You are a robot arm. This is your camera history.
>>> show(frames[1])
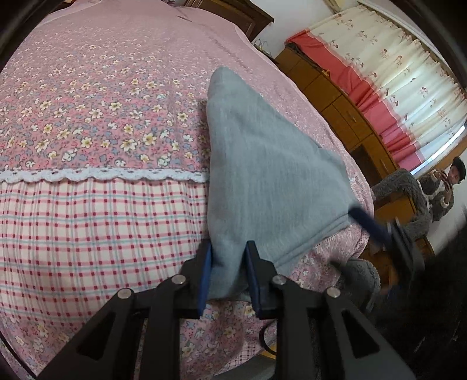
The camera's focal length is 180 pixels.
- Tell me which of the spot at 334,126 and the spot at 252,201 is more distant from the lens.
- the spot at 334,126
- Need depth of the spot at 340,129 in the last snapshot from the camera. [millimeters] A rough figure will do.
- 1585 millimetres
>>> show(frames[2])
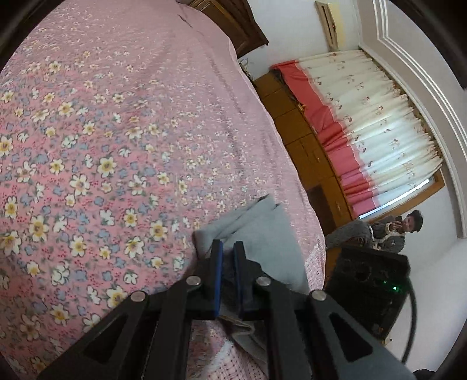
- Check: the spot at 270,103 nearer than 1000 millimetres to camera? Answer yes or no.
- no
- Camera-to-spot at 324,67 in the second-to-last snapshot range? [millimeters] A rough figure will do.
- 1608 millimetres
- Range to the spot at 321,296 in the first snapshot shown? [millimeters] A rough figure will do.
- 69 millimetres
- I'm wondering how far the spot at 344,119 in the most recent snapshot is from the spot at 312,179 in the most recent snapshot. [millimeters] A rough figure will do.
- 998 millimetres
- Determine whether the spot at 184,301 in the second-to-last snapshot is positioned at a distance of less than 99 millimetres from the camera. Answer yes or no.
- yes
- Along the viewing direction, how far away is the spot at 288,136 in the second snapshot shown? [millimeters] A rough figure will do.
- 2110 millimetres
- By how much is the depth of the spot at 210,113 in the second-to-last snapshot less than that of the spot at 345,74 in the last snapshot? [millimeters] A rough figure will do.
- 1633 millimetres
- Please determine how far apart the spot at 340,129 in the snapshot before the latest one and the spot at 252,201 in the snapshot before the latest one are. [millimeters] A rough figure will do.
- 2071 millimetres
